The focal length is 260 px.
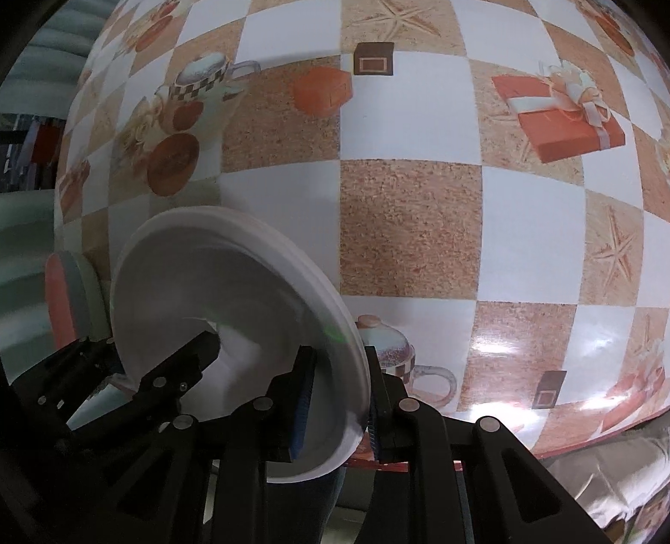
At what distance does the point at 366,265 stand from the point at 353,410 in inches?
3.47

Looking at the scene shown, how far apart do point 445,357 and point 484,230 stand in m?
0.085

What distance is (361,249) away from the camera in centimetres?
15.8

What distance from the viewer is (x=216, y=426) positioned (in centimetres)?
6.5

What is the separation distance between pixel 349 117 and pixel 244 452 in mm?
178

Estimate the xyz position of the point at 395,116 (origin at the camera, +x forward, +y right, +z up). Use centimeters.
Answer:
(14.4, 3.8, 10.0)

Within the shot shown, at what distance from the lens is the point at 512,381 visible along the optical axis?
0.145 metres

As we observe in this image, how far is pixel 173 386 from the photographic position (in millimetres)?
96

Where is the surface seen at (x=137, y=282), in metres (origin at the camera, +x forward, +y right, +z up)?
(0.120, -0.113, -0.004)

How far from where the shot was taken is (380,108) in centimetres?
14.5

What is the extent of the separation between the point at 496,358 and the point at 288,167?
18.9 centimetres

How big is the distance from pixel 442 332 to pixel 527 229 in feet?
0.290

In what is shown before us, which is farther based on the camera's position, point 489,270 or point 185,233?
point 489,270

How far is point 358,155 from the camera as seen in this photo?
0.501 feet

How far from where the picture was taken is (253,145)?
16.5cm

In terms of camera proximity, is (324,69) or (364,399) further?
(324,69)

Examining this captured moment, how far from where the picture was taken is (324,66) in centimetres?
14.4

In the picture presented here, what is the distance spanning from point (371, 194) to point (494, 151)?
87 mm

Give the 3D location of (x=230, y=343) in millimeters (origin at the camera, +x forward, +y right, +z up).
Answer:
(149, -64, -43)

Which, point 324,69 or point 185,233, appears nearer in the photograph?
point 185,233

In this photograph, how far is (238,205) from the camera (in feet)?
0.562
